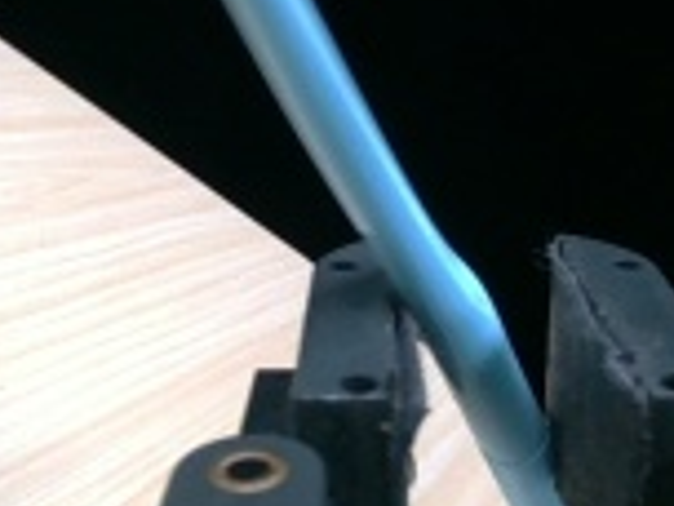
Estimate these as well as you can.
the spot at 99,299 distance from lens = 15.9 inches
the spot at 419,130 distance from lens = 38.4 inches
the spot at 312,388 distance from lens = 3.1 inches
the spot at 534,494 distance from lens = 4.2 inches
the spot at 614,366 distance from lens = 3.2 inches
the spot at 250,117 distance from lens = 42.6 inches
